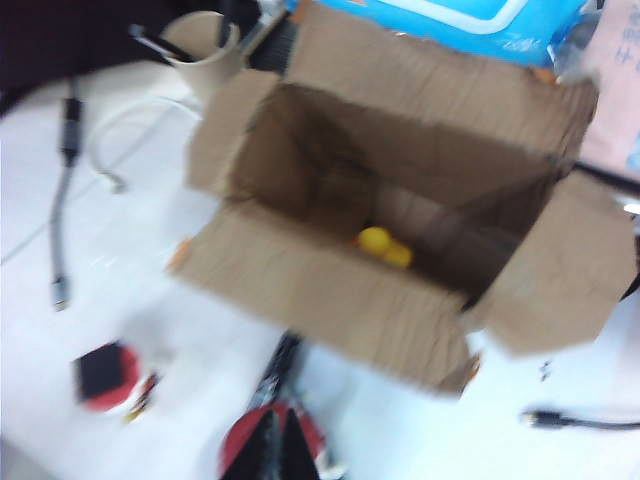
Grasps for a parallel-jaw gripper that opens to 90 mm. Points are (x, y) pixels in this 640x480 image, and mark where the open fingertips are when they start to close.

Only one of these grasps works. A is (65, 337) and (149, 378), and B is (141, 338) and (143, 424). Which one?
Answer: B

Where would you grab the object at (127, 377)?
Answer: [[105, 429], [149, 340]]

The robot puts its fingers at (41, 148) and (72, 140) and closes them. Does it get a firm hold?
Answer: No

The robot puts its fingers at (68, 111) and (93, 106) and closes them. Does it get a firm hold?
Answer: Yes

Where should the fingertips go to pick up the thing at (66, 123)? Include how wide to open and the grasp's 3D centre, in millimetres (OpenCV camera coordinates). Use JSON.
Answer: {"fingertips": [[57, 136], [92, 131]], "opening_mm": 44, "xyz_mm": [-292, -122, 533]}

